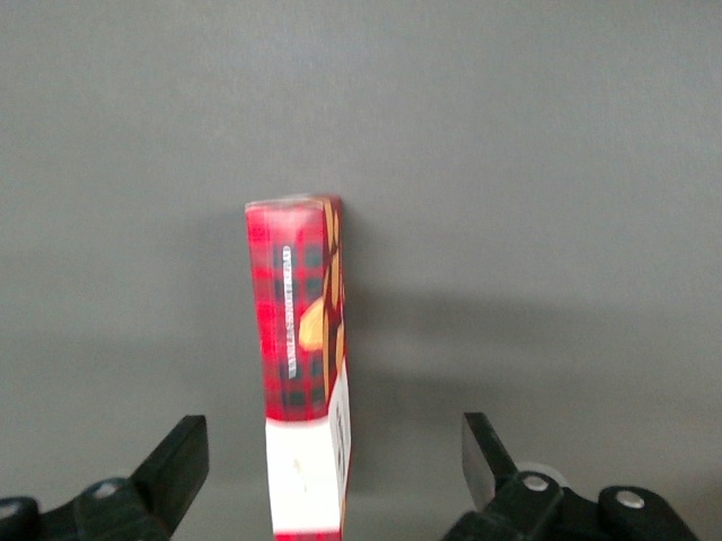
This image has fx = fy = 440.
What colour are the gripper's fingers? Black
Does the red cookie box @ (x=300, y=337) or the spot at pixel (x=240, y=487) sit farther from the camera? the spot at pixel (x=240, y=487)
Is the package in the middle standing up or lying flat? It looks like it is standing upright.
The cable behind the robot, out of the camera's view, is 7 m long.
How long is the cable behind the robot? The cable behind the robot is 7 m long.
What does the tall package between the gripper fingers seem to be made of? Thin cardboard
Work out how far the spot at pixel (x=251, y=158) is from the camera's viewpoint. 12.1 inches
